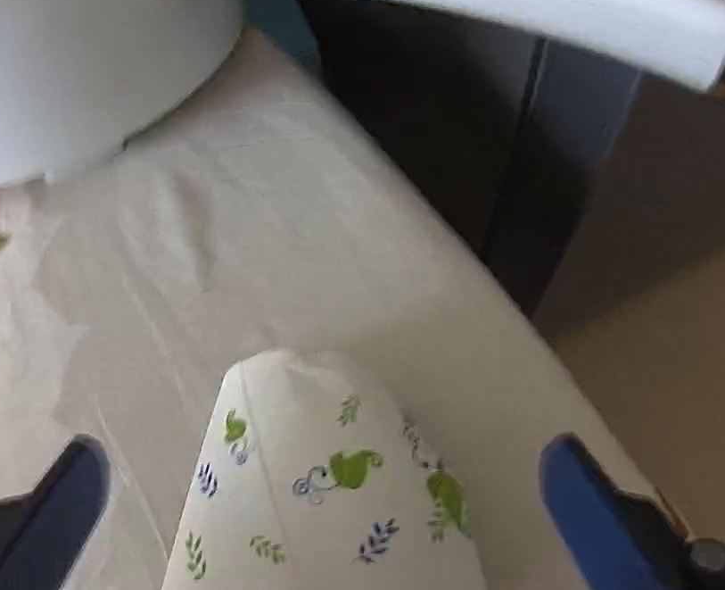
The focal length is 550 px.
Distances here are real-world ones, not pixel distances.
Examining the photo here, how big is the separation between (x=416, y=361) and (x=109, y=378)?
0.106 m

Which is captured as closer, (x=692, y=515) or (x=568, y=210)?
(x=568, y=210)

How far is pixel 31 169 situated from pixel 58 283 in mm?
57

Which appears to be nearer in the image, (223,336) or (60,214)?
(223,336)

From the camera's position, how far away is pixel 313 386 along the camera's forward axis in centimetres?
13.8

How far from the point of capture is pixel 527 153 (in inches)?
12.98

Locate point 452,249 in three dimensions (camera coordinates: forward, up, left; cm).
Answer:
(20.5, 1.7, -3.4)

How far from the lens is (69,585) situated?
0.453 ft

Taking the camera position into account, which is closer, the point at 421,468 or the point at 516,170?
the point at 421,468

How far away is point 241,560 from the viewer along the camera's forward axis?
11.7cm

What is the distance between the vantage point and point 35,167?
207mm

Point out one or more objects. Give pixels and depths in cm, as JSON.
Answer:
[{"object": "white electric pot", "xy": [7, 3], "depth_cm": 14.1}, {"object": "floral tablecloth", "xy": [149, 262], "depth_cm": 20.1}, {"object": "paper cup", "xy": [317, 512], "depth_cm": 11.9}]

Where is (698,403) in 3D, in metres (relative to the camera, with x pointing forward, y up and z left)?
(0.481, -0.111, -0.347)

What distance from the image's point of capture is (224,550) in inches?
4.68

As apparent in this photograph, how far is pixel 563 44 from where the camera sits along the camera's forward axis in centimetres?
25.6

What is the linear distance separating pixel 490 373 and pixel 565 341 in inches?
14.68

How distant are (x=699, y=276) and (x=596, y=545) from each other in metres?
0.590

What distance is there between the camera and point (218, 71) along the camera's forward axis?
261 millimetres
